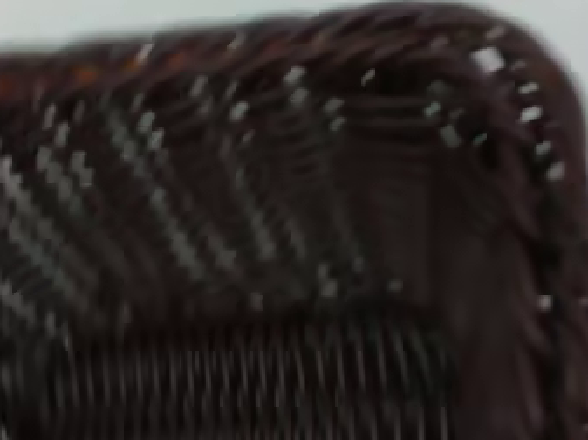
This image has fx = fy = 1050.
So how far is the basket at pixel (203, 426) from the point at (74, 376)? Answer in metres.
Answer: 0.049 meters
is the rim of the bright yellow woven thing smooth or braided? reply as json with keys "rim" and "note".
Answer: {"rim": "braided", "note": "the woven thing is dark brown, not bright yellow"}
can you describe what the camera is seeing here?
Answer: it's a blurry close-up of a dark woven basket, showing one rounded corner and a twisted rim. light glints off the weave on the inside, and the basket looks empty in the part you can see. behind it is a plain pale surface.
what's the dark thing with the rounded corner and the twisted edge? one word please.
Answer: basket
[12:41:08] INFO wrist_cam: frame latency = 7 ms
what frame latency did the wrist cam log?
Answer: the wrist cam logged a frame latency of 7 ms.
Tell me how far into the scene the point at (217, 386) sits, measured from the camera. Answer in metres.
Answer: 0.328 meters
